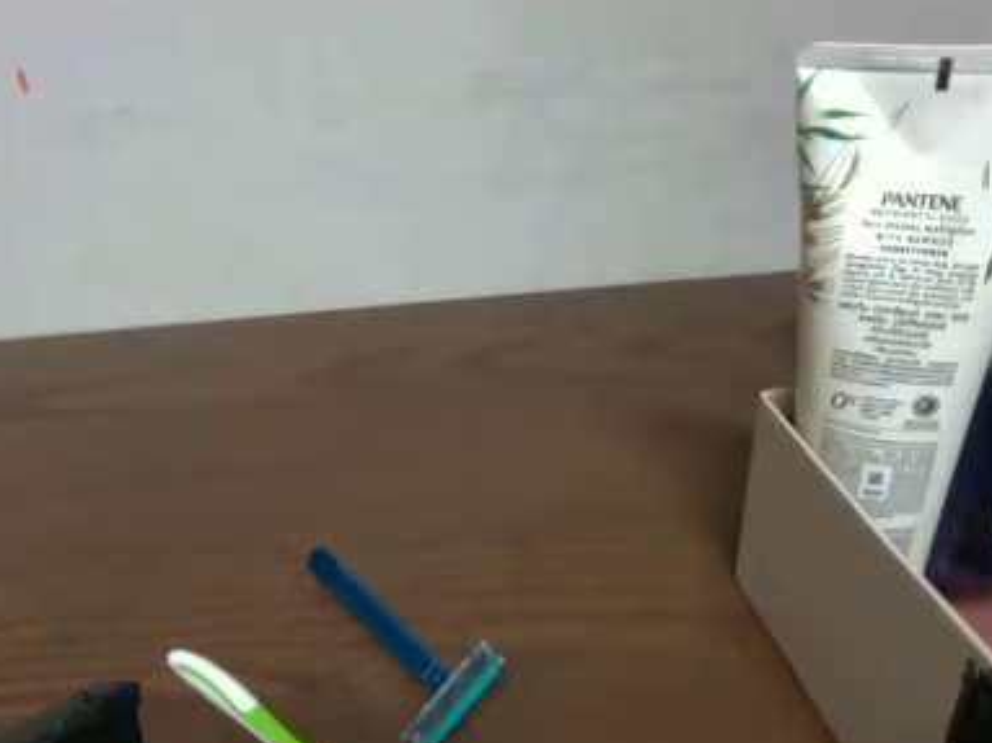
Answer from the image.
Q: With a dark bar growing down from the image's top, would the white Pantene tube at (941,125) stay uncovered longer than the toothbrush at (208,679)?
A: no
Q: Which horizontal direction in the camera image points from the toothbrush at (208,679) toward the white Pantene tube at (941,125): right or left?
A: right
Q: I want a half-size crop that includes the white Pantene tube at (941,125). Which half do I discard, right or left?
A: left
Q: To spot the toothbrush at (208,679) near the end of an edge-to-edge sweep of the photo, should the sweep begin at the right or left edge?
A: right
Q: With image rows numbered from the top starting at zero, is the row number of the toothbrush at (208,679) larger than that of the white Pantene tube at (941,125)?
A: yes
